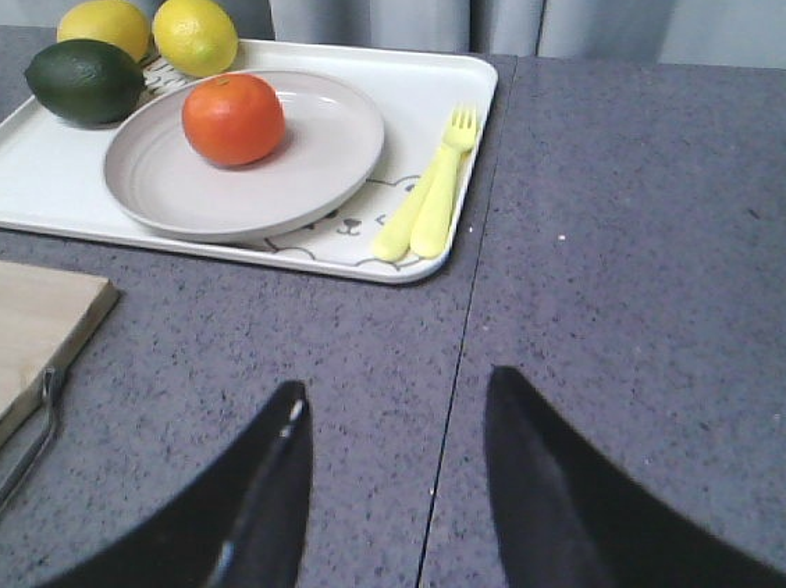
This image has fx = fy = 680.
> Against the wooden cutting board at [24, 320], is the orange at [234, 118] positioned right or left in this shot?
right
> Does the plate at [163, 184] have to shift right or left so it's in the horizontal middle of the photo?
right
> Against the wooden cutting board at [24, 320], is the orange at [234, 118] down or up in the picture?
up
